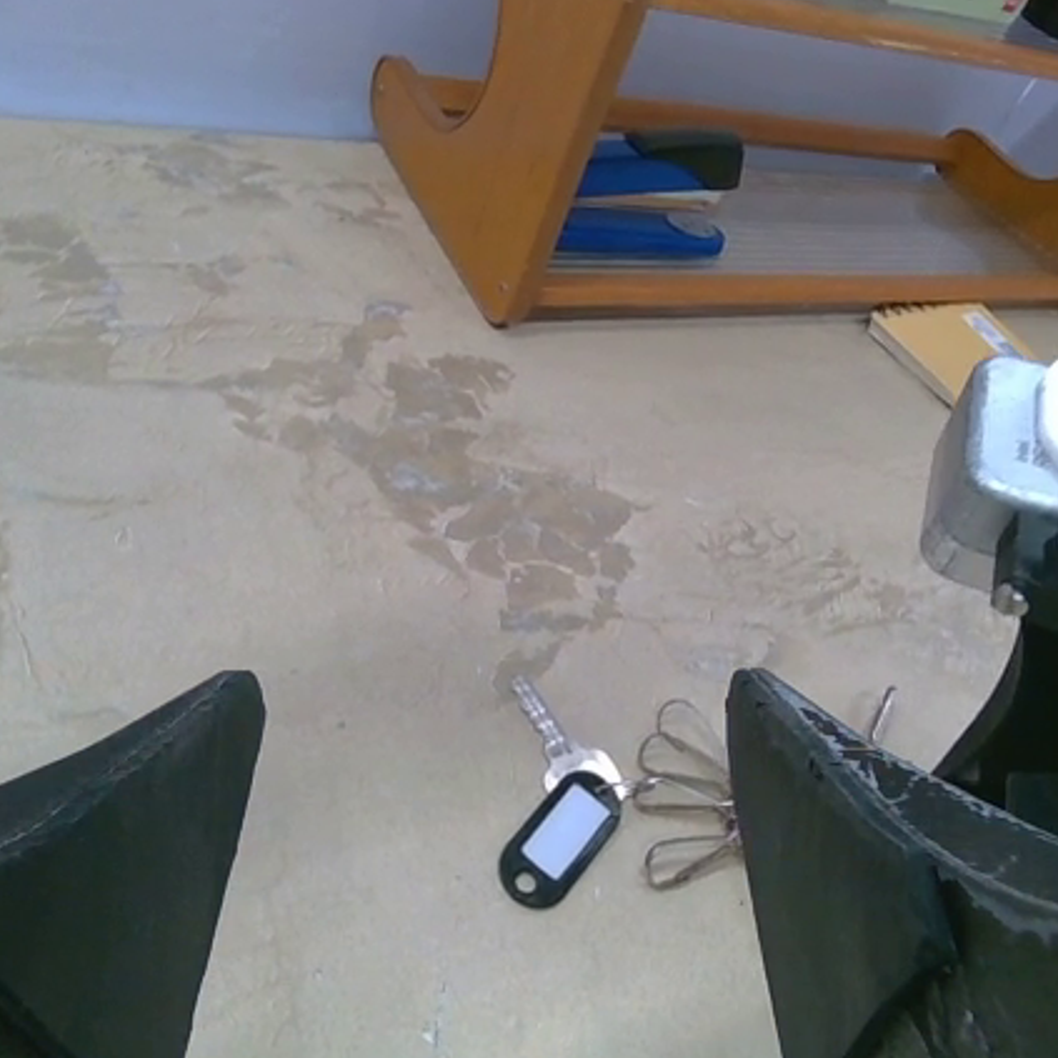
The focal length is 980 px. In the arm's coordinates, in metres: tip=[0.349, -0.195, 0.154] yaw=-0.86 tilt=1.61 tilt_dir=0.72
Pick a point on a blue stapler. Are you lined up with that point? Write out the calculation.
Blue stapler: pixel (641, 188)
Going straight down, the gripper lands at: (343, 1005)
Offset right in the picture ≈ 0.089 m
Offset up in the picture ≈ 0.384 m
Picture right, in the arm's axes = (cos(yaw), sin(yaw)) = (cos(-0.86), sin(-0.86)) = (0.652, -0.758)
Picture up, in the arm's axes = (-sin(yaw), cos(yaw)) = (0.758, 0.652)
Move = offset right × picture right + offset up × picture up = 0.089 × (0.652, -0.758) + 0.384 × (0.758, 0.652) = (0.349, 0.183) m
Target = tip + move = (0.349, -0.195) + (0.349, 0.183) = (0.698, -0.012) m
Distance to move = √(0.349² + 0.183²) = 0.394 m
Lined up (within 0.02 m)? 0.394 ≥ 0.02, so no
